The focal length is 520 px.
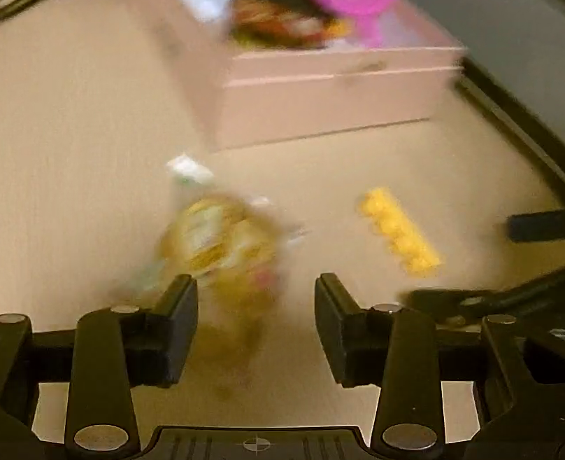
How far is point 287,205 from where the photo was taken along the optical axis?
0.306 m

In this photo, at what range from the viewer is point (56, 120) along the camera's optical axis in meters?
0.303

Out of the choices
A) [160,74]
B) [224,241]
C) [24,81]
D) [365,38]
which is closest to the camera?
[224,241]

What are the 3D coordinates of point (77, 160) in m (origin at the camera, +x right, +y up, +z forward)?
(-0.117, 0.038, 0.285)

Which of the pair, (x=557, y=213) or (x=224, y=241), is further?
(x=557, y=213)

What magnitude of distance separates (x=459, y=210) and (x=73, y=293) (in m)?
0.247

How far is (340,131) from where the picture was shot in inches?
14.44

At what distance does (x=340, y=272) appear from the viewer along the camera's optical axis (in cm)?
28.2

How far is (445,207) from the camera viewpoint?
0.343m

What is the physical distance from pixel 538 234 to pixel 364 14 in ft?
0.723

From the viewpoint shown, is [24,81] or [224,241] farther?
[24,81]

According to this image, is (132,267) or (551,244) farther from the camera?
(551,244)

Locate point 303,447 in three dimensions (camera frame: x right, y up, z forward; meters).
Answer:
(0.003, -0.029, 0.066)

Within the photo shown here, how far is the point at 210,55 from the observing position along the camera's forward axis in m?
0.295

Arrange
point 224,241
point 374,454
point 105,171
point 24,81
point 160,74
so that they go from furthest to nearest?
1. point 160,74
2. point 24,81
3. point 105,171
4. point 224,241
5. point 374,454

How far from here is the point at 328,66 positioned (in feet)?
1.031

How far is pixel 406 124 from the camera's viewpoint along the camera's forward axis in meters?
0.399

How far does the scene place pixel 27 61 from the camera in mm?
333

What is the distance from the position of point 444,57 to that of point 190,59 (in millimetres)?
186

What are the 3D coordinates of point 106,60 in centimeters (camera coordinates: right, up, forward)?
(-12.9, 12.2, 35.7)

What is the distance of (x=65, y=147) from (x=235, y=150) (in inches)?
4.14

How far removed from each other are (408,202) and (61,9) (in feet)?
1.049

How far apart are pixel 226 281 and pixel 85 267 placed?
77 millimetres
